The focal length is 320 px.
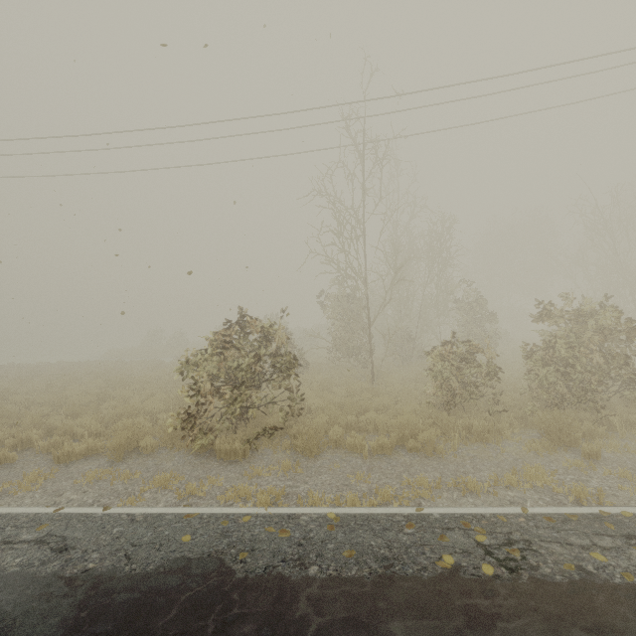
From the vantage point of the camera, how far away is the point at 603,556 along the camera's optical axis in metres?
3.53

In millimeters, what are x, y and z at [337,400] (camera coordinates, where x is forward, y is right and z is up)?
(10594, 646, -2764)

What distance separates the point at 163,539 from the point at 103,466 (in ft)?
12.4

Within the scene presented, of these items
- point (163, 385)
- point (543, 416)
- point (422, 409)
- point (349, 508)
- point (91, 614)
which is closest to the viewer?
point (91, 614)

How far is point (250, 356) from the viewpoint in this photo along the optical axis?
25.2ft

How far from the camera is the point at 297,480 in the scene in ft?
19.4

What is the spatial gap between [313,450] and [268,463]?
0.97 meters

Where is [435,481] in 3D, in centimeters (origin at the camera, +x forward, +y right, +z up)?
(565, 209, -291)

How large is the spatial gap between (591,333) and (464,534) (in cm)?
768

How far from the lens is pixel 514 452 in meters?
6.66

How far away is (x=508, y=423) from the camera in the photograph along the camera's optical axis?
7711mm

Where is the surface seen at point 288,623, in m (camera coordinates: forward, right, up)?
(2.86, -0.26, -2.75)

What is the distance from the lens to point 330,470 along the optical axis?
20.4 ft

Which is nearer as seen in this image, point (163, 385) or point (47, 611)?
point (47, 611)

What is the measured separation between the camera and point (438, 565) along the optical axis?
3477 millimetres

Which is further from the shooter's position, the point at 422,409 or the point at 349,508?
the point at 422,409

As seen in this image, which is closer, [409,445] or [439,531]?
[439,531]

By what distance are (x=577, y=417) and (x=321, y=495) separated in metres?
6.81

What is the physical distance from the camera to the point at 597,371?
8500mm

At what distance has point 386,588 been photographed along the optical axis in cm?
320

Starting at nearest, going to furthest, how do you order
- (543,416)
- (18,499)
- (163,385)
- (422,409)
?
(18,499)
(543,416)
(422,409)
(163,385)

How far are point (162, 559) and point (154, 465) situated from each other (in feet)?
11.4

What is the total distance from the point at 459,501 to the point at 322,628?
3062mm
